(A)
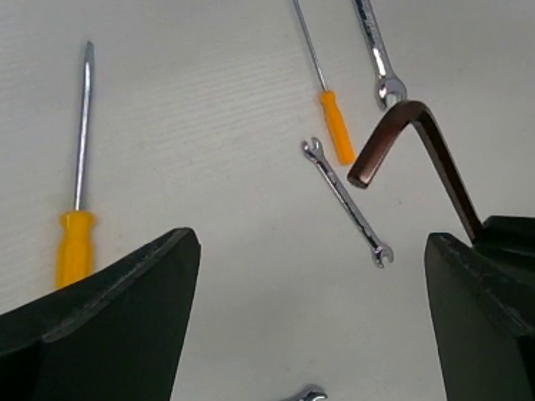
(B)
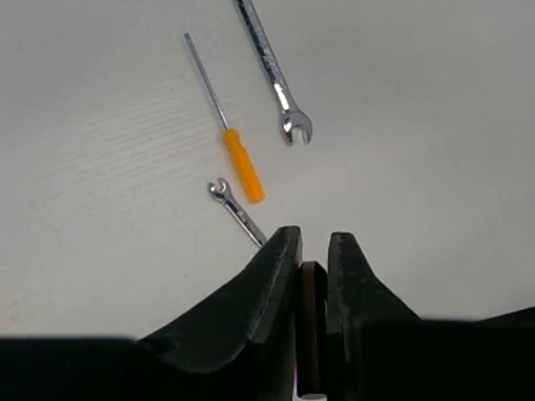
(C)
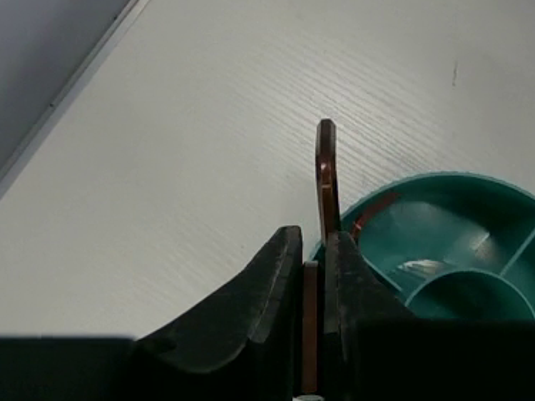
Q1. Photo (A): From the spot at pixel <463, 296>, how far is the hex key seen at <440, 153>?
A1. ~6.5cm

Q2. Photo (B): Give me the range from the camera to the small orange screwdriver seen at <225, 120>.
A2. ~37.0cm

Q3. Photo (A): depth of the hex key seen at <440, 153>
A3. ~16.1cm

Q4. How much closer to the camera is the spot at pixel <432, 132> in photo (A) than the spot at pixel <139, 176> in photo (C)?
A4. 20.7cm

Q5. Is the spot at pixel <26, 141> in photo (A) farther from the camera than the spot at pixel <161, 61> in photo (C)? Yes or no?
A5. No

